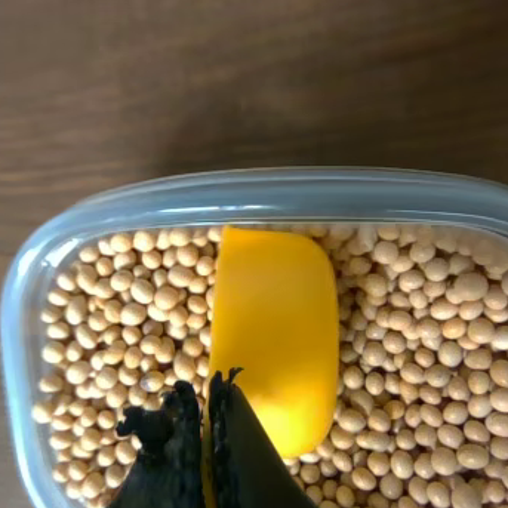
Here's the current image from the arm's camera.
Check the distance from my fingertips to the yellow scoop at (274,329). [millimeters] Roughly is fine. Leave out the unit. -> 34
